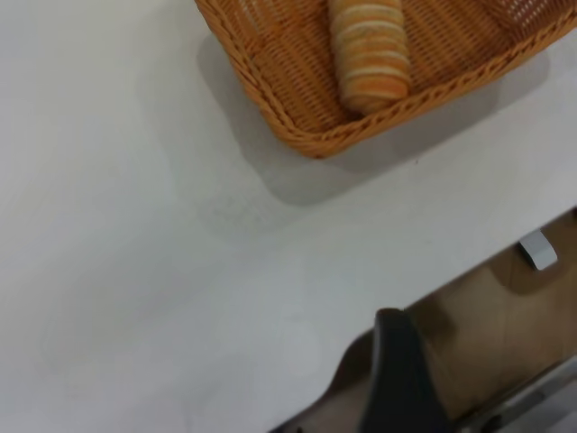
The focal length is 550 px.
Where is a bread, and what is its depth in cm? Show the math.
Location: (368, 54)
Endpoints: (333, 59), (409, 54)
Apparent span = √((409 − 333)² + (59 − 54)²) = 76 px
Real span ≈ 6.3 cm
Depth = focal length × real span ÷ apparent span = 550 × 6.3 ÷ 76 = 45.6 cm
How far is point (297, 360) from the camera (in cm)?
41.8
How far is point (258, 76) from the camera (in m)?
0.403
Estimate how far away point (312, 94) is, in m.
0.490
